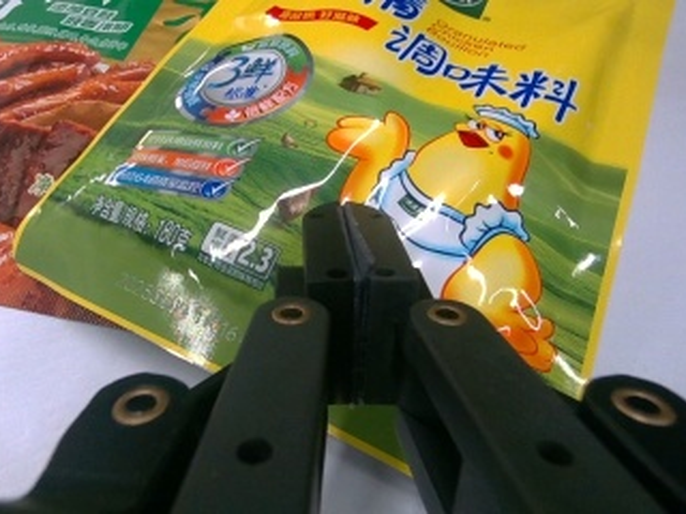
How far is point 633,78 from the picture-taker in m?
0.161

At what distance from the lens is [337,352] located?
83 millimetres

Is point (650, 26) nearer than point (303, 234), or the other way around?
point (303, 234)

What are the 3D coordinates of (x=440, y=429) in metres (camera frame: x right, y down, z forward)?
(0.015, 0.028, 0.076)

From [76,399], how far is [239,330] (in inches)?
1.85

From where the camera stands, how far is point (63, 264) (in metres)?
0.115

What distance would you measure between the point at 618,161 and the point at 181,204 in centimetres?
12.7

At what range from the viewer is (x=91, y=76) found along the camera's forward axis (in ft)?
0.517

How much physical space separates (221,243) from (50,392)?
0.057 meters

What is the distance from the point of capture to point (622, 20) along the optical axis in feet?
0.569

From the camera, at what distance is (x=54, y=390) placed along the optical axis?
0.111 metres

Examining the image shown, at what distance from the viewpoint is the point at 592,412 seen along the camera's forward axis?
62 mm

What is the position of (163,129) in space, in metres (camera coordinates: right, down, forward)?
(-0.051, -0.036, 0.128)

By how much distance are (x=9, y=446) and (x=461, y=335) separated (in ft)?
0.349

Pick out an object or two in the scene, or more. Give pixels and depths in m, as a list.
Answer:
- printed cartoon chick [455,202]: 0.119 m

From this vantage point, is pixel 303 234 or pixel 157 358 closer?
pixel 303 234

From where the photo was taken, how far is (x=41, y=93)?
0.151 metres

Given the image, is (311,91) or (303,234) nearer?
(303,234)
